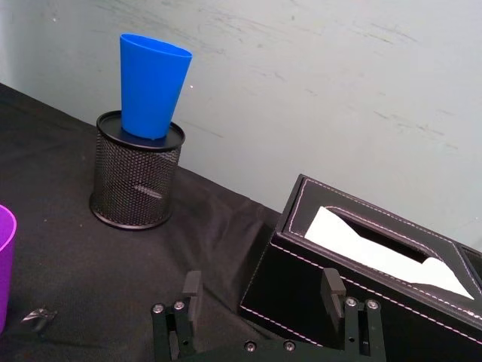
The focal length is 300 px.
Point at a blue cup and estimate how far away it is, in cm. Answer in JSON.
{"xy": [154, 65], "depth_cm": 24.2}
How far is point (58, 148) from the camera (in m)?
0.39
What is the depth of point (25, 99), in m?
0.48
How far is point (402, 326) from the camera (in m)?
0.21
